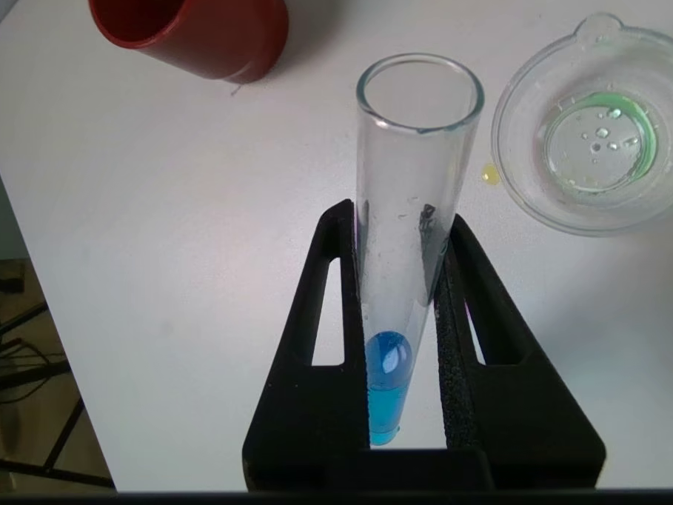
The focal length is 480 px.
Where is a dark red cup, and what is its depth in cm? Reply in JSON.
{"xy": [203, 18], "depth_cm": 24.3}
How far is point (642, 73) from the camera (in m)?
0.217
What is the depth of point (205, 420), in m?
0.342
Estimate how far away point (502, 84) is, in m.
0.258
